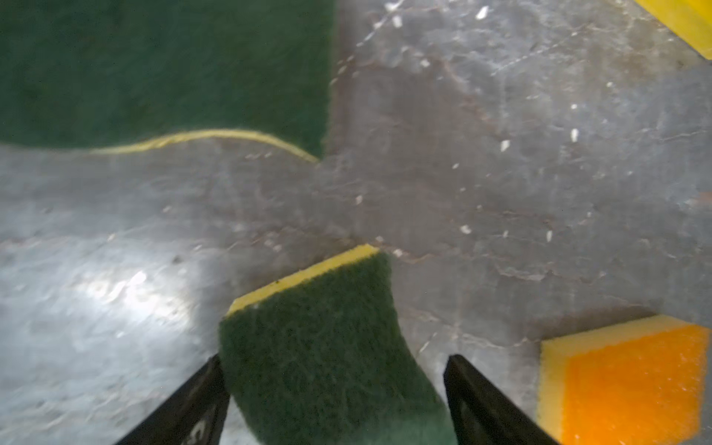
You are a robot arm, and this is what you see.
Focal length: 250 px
Question: sideways + vertical offset from gripper axis to the orange-topped sponge seen at x=631, y=377
Answer: right: 167 millimeters, down: 52 millimeters

Question: Robot, how far forward along the gripper's axis is the orange-topped sponge seen at x=631, y=377 from your fingertips?
Answer: about 31 millimeters

